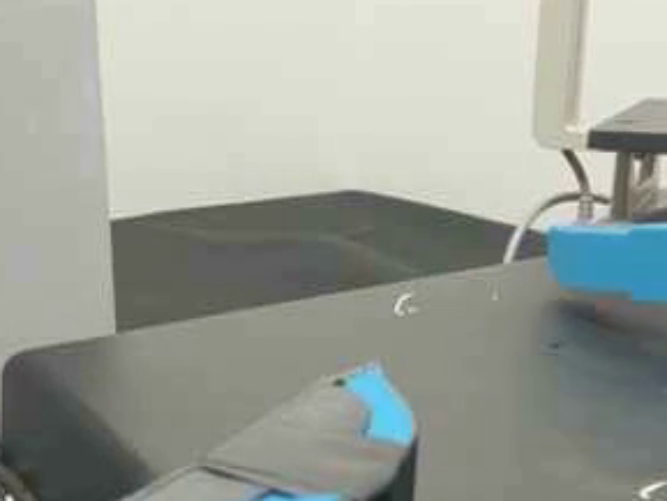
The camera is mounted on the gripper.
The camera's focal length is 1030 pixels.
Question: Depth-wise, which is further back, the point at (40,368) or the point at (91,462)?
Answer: point at (40,368)

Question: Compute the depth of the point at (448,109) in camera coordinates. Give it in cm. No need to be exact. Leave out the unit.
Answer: 117

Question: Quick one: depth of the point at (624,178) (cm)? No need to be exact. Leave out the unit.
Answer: 62

